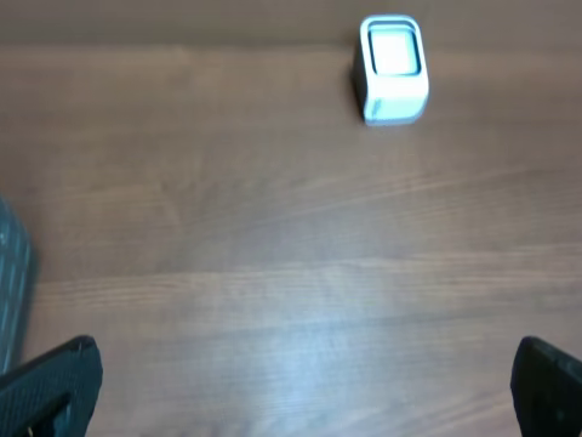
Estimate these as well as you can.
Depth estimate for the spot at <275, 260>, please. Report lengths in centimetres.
Around 47.2 cm.

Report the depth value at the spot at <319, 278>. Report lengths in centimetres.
The depth is 46.7 cm.

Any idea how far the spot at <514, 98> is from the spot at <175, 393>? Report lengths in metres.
0.654 m

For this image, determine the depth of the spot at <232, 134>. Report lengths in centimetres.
55.2 cm or so.

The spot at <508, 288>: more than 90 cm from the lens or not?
No.

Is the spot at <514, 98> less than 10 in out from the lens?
No.

